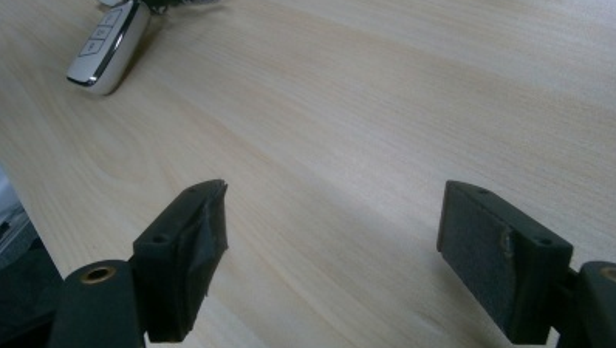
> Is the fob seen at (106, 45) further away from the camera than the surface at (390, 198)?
Yes.
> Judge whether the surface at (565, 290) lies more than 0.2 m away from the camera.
No.
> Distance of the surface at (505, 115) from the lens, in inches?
5.3 in.
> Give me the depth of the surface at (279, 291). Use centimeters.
13.4 cm.
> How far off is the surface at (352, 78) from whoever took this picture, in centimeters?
16.5 cm.
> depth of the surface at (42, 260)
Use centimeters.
28.6 cm.
